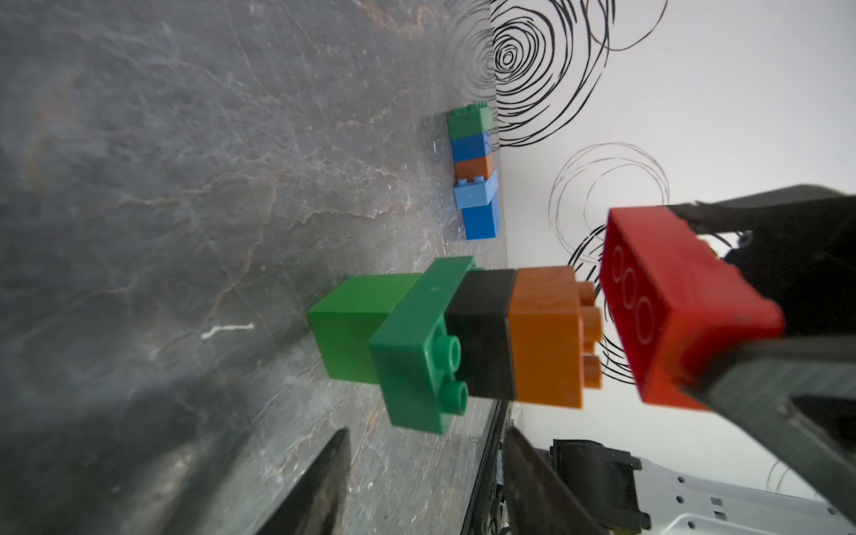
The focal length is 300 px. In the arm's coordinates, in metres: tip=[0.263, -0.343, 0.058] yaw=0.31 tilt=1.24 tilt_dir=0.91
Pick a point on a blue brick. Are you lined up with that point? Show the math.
Blue brick: at (471, 147)
Going straight down, the gripper lands at: (304, 417)
Gap right in the image ≈ 0.177 m
Gap up in the image ≈ 0.175 m
Image right, in the arm's axes = (cos(yaw), sin(yaw)) = (cos(0.31), sin(0.31)) = (0.952, 0.305)
Image up, in the arm's axes = (-sin(yaw), cos(yaw)) = (-0.305, 0.952)
Move = gap right × image right + gap up × image up = 0.177 × (0.952, 0.305) + 0.175 × (-0.305, 0.952) = (0.115, 0.221) m
Target = tip + move = (0.263, -0.343) + (0.115, 0.221) = (0.378, -0.122) m
Distance to move = √(0.115² + 0.221²) = 0.249 m
Lined up (within 0.02 m)? 0.249 ≥ 0.02, so no
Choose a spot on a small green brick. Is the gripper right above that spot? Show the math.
Small green brick: at (471, 119)
Going straight down, the gripper lands at: (304, 417)
Gap right in the image ≈ 0.165 m
Gap up in the image ≈ 0.195 m
Image right, in the arm's axes = (cos(yaw), sin(yaw)) = (cos(0.31), sin(0.31)) = (0.952, 0.305)
Image up, in the arm's axes = (-sin(yaw), cos(yaw)) = (-0.305, 0.952)
Move = gap right × image right + gap up × image up = 0.165 × (0.952, 0.305) + 0.195 × (-0.305, 0.952) = (0.098, 0.236) m
Target = tip + move = (0.263, -0.343) + (0.098, 0.236) = (0.361, -0.107) m
Distance to move = √(0.098² + 0.236²) = 0.256 m
Lined up (within 0.02 m)? 0.256 ≥ 0.02, so no
